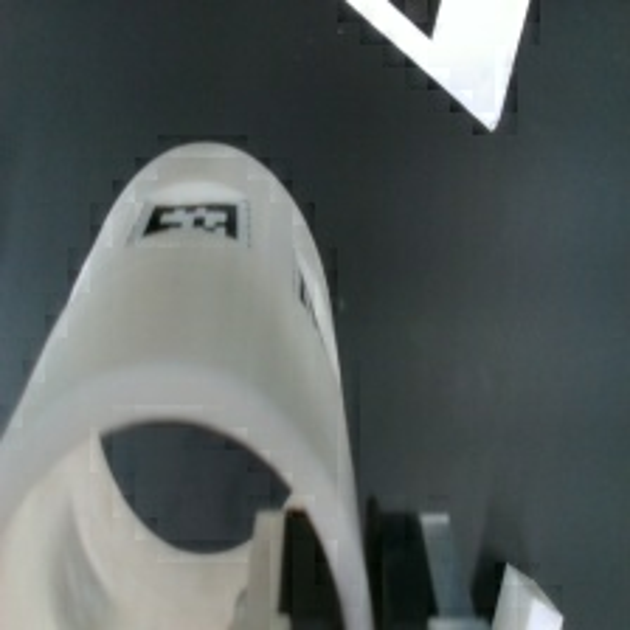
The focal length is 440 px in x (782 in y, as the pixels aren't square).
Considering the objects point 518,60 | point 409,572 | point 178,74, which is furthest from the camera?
point 518,60

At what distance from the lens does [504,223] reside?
0.907 feet

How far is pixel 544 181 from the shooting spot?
0.278 metres

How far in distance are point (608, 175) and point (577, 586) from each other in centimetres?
15.0

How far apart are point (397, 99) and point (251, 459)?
0.149 meters

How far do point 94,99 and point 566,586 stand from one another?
0.333 m

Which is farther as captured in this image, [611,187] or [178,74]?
[611,187]

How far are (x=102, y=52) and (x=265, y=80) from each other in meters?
0.089

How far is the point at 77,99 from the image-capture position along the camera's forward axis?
0.246 m

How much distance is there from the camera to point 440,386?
0.276 meters

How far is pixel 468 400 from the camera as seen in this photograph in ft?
0.912

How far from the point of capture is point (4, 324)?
0.246 meters

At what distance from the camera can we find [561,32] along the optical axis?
27.5cm

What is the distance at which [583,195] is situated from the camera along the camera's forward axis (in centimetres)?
28.1

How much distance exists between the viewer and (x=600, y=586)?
0.292 meters

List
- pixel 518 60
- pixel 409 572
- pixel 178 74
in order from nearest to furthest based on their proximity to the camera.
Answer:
pixel 409 572, pixel 178 74, pixel 518 60

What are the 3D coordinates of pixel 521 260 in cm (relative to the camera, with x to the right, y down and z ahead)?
(12.6, -1.8, 27.8)

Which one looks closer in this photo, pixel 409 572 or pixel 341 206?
pixel 409 572

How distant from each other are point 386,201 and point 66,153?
182mm

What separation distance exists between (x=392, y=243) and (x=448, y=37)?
76mm

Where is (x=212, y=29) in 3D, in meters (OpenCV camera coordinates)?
(-0.061, -0.089, 0.252)

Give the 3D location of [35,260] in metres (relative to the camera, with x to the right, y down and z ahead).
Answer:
(-0.157, -0.016, 0.246)
